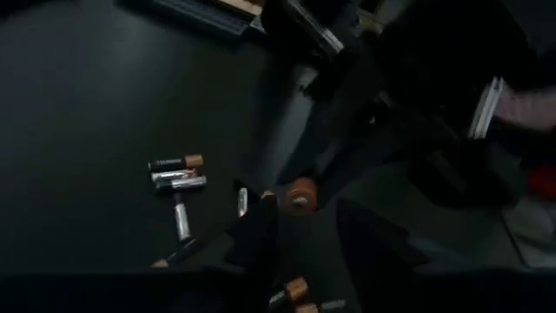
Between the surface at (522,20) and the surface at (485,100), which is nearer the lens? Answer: The surface at (522,20) sits closer.
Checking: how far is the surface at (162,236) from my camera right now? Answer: I'd estimate 22.6cm.
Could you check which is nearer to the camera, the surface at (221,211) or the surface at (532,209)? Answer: The nearer one is the surface at (221,211).
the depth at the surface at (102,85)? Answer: I'd estimate 31.7cm.
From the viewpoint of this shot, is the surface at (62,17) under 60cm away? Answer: yes
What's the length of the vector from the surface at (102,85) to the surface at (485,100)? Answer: 60.1cm or so.
